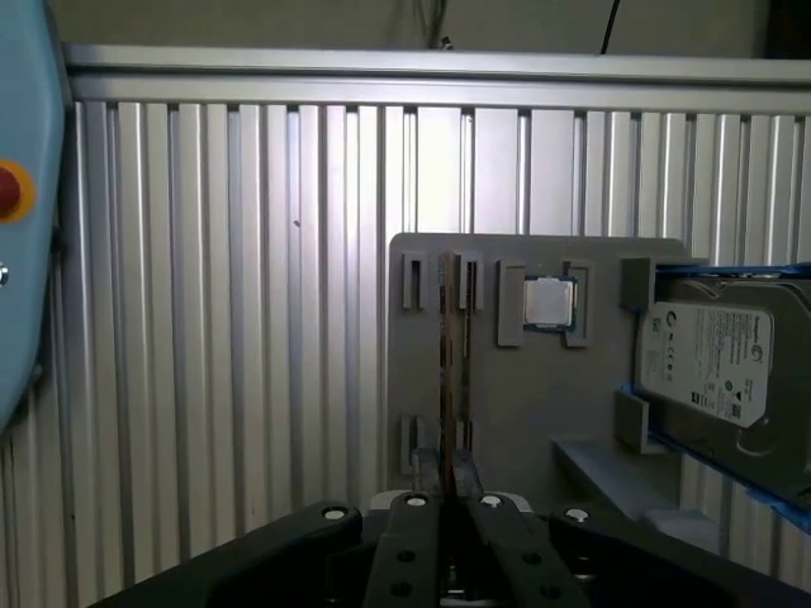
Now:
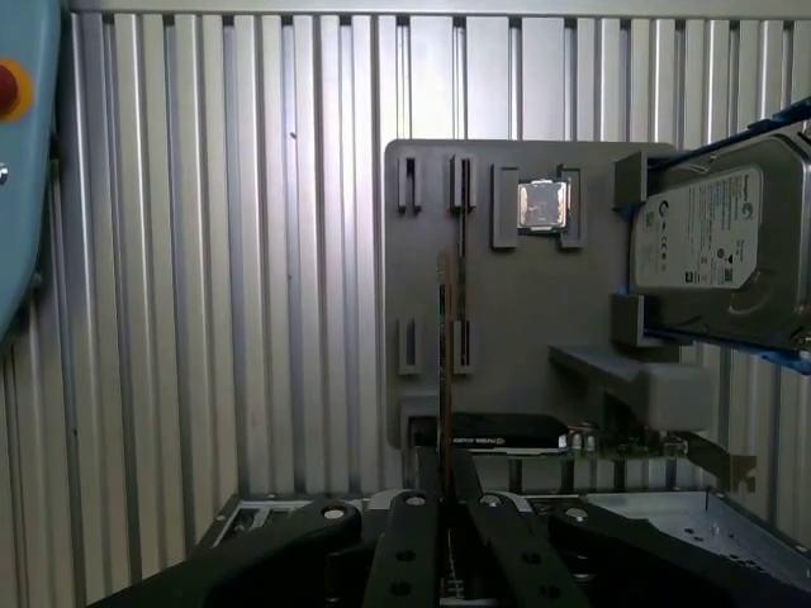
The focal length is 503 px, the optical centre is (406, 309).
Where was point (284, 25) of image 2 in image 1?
[289, 113]
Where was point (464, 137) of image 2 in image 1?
[470, 226]
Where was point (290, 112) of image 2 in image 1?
[294, 200]
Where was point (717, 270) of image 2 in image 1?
[725, 401]
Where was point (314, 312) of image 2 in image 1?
[316, 402]
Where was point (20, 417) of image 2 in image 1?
[18, 502]
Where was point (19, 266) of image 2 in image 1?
[19, 363]
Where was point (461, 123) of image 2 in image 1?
[468, 210]
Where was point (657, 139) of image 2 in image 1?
[665, 234]
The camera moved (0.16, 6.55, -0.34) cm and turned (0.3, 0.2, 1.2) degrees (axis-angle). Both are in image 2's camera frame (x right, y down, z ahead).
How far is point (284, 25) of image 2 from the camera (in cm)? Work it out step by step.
Same point in image 1: (289, 113)
Lens distortion: small
Corrected for the turn = (289, 113) rotated by (-0.3, -0.2, -1.2) degrees = (283, 118)
Disparity in y = 118 - 25 = 93 px
Pixels from centre = 118 - 309 = -191 px
Depth = (focal length × move down - pixels from centre × move ahead) / disparity = (503 × 6.55 - (-191) × (-0.34)) / 93 = (3294.65 - 64.94) / 93 = 3229.71 / 93 = 34.7 cm
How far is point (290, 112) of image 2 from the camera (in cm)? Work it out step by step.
Same point in image 1: (294, 200)
Lens distortion: small
Corrected for the turn = (294, 200) rotated by (-0.3, -0.2, -1.2) degrees = (290, 205)
Disparity in y = 205 - 112 = 93 px
Pixels from centre = 205 - 309 = -104 px
Depth = (focal length × move down - pixels from centre × move ahead) / disparity = (503 × 6.55 - (-104) × (-0.34)) / 93 = (3294.65 - 35.36) / 93 = 3259.29 / 93 = 35.0 cm
